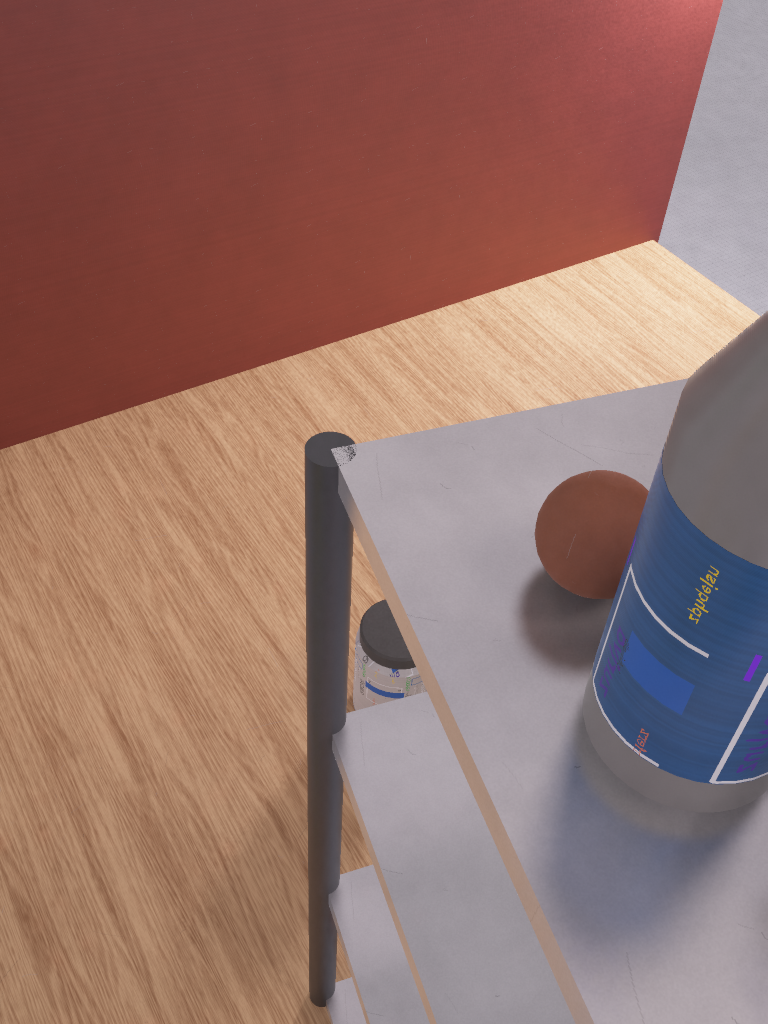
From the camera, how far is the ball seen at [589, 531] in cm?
30.2

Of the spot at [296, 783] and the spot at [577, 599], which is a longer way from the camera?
spot at [296, 783]

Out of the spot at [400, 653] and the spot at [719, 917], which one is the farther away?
spot at [400, 653]

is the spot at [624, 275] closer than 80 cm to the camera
no

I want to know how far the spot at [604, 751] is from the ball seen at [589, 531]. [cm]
6.2

